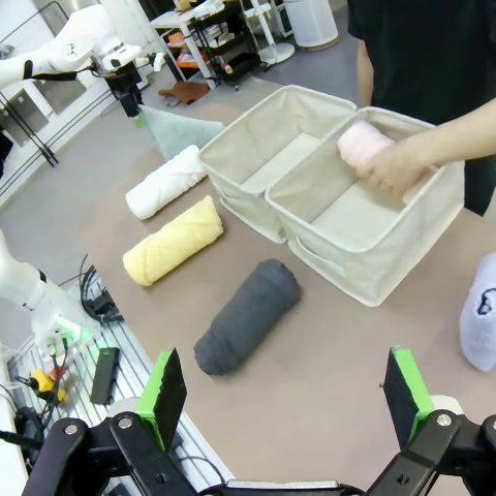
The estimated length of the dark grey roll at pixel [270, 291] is 0.21 meters.
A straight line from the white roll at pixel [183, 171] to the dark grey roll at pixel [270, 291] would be 0.44 meters long.
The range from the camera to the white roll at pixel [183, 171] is 0.86 meters.
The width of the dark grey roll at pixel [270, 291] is 0.08 meters.
